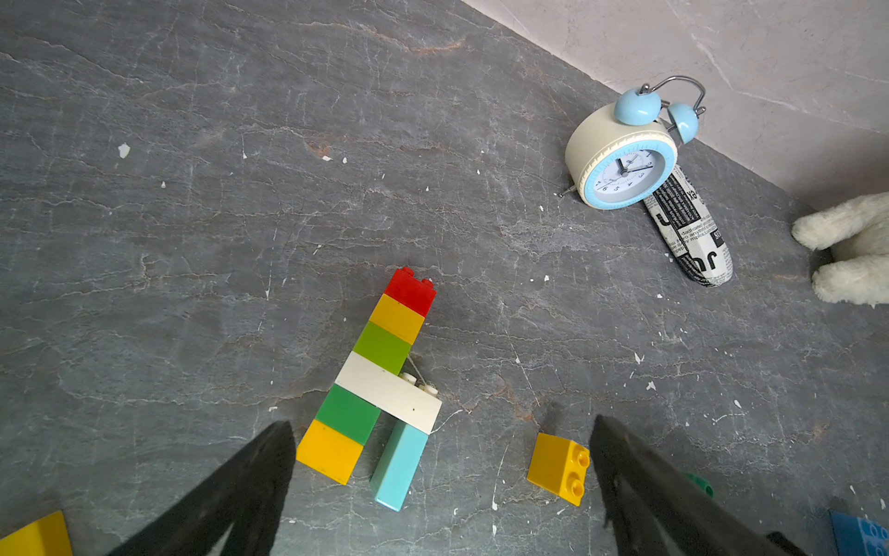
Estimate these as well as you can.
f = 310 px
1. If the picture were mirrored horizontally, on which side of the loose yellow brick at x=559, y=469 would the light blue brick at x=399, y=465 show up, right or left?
Right.
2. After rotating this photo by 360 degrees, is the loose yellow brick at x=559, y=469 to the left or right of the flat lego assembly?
Right.
